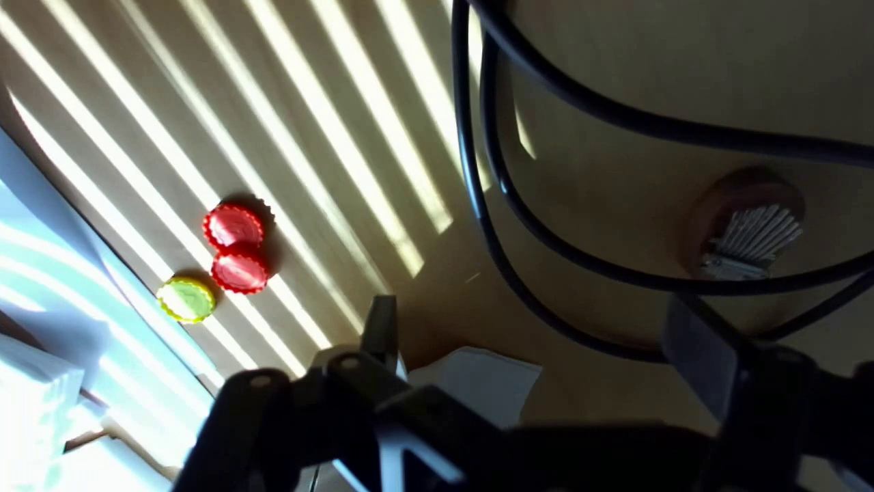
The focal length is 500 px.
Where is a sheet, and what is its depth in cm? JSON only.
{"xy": [41, 219], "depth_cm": 26.1}
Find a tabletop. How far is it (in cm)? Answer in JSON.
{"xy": [614, 198], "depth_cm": 27.6}
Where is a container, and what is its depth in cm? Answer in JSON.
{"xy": [730, 188], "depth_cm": 26.2}
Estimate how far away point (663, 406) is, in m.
0.361
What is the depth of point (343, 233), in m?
0.283
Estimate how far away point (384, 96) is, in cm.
24.4
